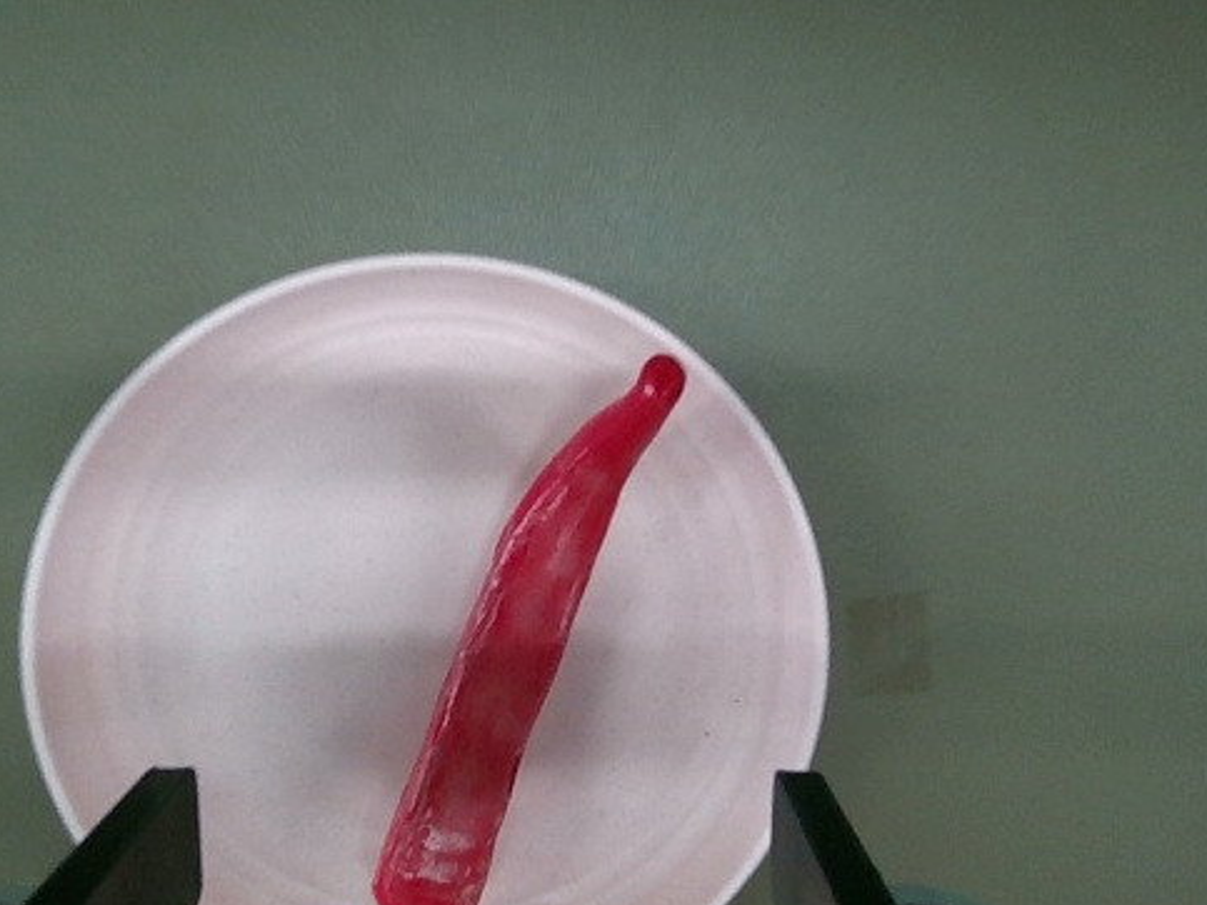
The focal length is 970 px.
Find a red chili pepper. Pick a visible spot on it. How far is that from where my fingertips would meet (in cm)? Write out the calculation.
Where the fingertips would meet: pixel (489, 792), depth ≈ 16.4 cm
Red chili pepper: pixel (433, 866), depth ≈ 23.8 cm
Forward = object depth - fingertip depth = 23.8 - 16.4 = 7.4 cm
Right of the fingertips ≈ -1.8 cm
Down from the fingertips ≈ 4.6 cm
Distance = √(forward² + right² + down²) = √(7.4² + (-1.8)² + 4.6²) = 8.9 cm
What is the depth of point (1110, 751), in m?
0.274
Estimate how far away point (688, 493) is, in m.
0.253
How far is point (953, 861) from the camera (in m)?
0.275
